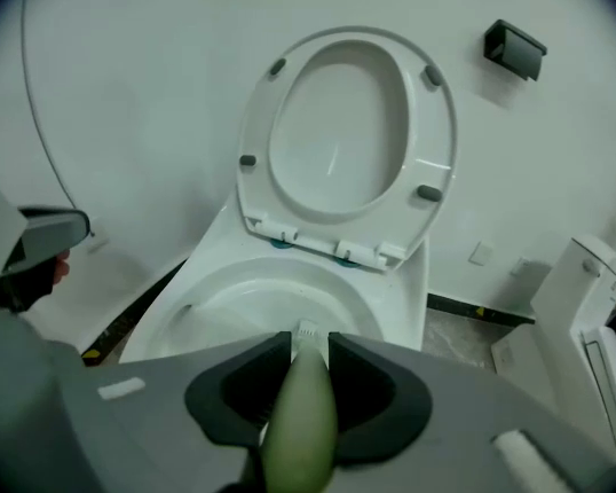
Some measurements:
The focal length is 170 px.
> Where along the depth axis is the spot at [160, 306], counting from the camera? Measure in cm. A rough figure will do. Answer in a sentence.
The z-distance from the camera to the spot at [160, 306] is 21 cm.
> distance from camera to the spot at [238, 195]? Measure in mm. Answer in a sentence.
The estimated depth of the spot at [238, 195] from the camera is 339 mm.
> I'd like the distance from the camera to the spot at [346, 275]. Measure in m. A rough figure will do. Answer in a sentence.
The spot at [346, 275] is at a depth of 0.30 m.
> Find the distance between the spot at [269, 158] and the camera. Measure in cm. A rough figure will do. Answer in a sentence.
The depth of the spot at [269, 158] is 28 cm.
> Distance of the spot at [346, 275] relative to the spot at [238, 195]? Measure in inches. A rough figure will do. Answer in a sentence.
The estimated distance from the spot at [346, 275] to the spot at [238, 195] is 11 in.
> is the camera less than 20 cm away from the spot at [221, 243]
no
